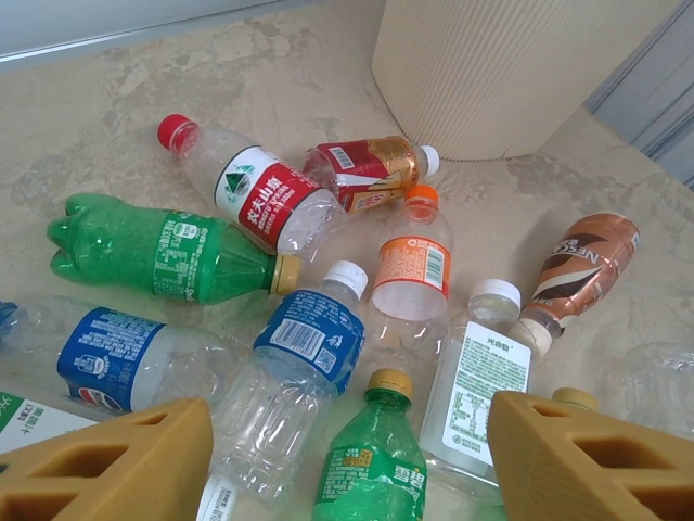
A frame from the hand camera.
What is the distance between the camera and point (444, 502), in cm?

Around 27.9 cm

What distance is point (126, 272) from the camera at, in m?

Around 0.275 m

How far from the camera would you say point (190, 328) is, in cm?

Around 26.1 cm

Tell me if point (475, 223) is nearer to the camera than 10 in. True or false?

False

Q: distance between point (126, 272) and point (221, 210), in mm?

Around 87 mm

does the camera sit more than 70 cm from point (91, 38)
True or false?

False

